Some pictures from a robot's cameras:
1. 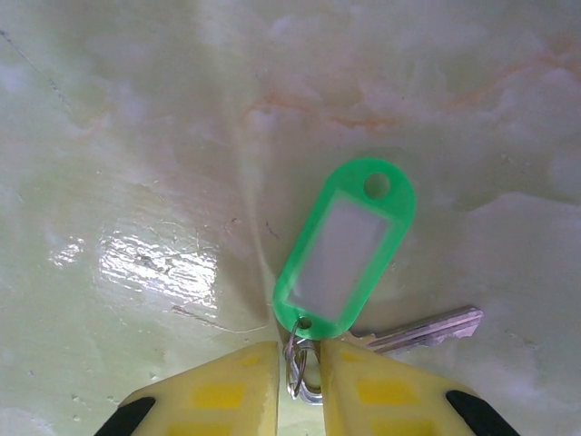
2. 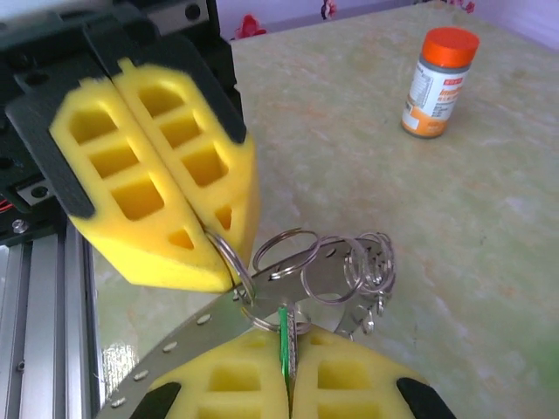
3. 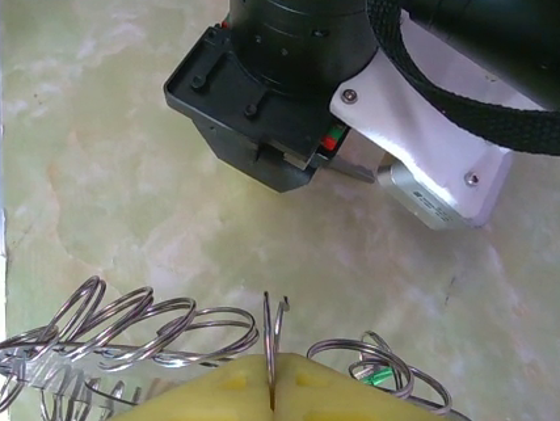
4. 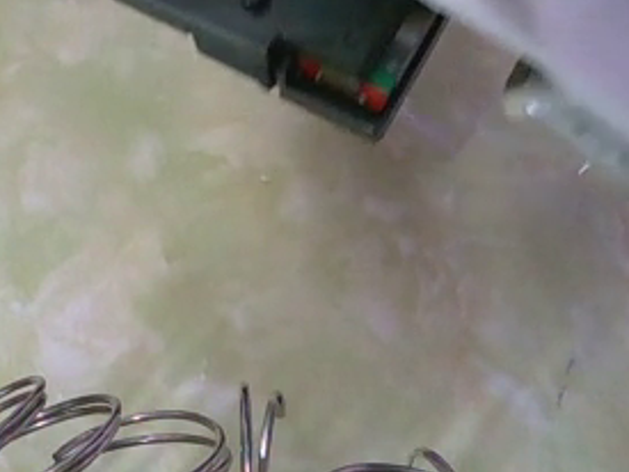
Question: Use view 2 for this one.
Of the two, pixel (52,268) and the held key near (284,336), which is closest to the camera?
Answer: the held key near (284,336)

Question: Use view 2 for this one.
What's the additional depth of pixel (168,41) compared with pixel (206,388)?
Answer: roughly 3.7 centimeters

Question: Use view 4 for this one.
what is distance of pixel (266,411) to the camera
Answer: roughly 25.9 centimeters

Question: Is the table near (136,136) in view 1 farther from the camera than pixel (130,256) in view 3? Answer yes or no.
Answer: no

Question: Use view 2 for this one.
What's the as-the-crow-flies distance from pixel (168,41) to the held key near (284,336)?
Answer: roughly 8.9 centimeters

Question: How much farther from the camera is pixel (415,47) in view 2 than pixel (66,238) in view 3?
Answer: 30.6 centimeters

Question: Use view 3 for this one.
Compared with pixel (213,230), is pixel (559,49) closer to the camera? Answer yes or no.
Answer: yes

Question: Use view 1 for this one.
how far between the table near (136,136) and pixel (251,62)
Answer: roughly 3.3 centimeters

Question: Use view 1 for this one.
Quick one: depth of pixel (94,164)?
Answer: roughly 8.7 centimeters

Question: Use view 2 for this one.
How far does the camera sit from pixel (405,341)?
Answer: roughly 25.3 centimeters

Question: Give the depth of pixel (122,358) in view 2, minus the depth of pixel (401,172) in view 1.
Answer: 16.6 centimeters

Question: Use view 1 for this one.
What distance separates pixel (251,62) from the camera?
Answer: roughly 8.0 centimeters

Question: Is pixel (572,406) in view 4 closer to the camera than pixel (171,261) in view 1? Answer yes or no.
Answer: no

